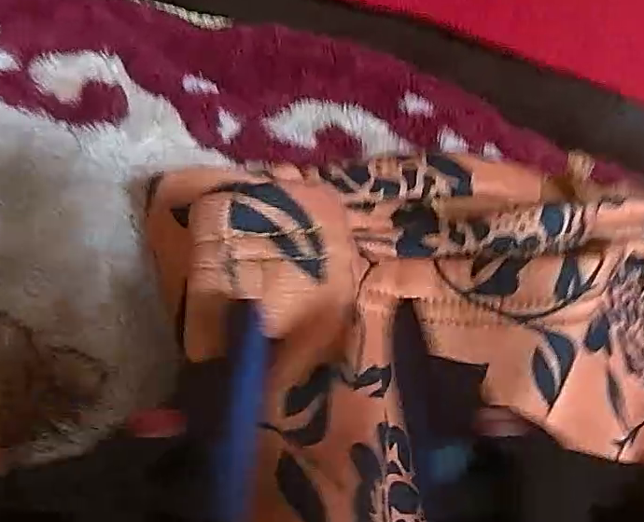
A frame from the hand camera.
Is the surface at column 150, row 115 more distant from the camera than 100 millimetres? Return JSON. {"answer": true}
Let me know the depth of the surface at column 463, row 487. In mm, please. No need to be exact. Return JSON. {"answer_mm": 79}
How far is it from the surface at column 391, row 87 over to the surface at column 558, row 337? In mm, please. No need to be exact. Return JSON. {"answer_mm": 136}
what is distance of the surface at column 558, row 337 to the camera
In mm, please. No need to be exact. Return JSON. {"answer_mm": 195}
Assess if the surface at column 391, row 87 is at a larger distance from the camera than the surface at column 452, row 520. Return JSON. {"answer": true}
Looking at this photo, what's the depth of the surface at column 89, row 411? In mm, please. No need to be exact. Return JSON. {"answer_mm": 146}
